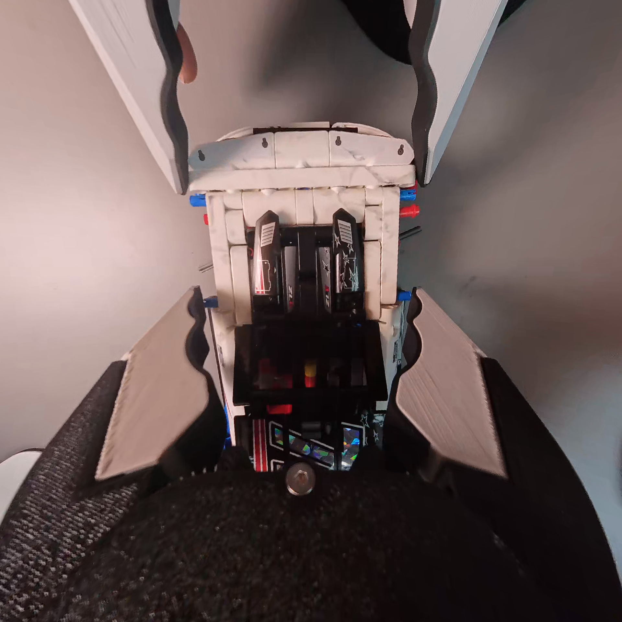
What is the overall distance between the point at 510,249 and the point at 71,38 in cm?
27.7

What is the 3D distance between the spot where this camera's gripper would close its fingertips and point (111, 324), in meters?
0.14

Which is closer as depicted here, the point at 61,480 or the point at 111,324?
the point at 61,480

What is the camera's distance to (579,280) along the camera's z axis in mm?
176

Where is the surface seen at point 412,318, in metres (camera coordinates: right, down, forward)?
(0.045, 0.003, 0.114)

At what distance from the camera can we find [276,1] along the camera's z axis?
0.13 m

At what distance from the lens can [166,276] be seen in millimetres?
171

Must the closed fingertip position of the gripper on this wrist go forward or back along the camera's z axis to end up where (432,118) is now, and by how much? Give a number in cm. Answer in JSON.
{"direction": "back", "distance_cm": 5.9}

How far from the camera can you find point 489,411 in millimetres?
69

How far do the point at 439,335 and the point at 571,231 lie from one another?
0.15 meters

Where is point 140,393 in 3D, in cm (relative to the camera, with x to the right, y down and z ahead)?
(-4.8, 2.3, 7.3)

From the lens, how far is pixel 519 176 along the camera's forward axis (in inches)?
6.24

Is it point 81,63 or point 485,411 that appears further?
point 81,63

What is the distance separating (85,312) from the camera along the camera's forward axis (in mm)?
176

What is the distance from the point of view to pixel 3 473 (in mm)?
204

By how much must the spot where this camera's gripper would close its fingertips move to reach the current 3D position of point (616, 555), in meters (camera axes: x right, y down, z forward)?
(0.290, 0.246, 0.095)

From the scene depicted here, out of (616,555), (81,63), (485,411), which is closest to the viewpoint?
(485,411)

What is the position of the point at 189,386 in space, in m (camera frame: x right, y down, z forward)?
(-0.035, 0.022, 0.075)

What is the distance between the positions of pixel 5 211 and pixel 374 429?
0.804ft

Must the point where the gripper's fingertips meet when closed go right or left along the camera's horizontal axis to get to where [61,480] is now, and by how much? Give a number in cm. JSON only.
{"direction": "left", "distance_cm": 5.2}

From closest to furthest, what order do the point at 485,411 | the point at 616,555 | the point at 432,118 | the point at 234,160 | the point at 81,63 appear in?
the point at 485,411, the point at 432,118, the point at 234,160, the point at 81,63, the point at 616,555

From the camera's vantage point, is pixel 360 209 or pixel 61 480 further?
pixel 360 209

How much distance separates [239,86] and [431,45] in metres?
0.11

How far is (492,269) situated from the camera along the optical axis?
0.17 meters

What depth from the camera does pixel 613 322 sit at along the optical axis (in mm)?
185

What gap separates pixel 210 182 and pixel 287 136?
0.04m

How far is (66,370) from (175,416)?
185 mm
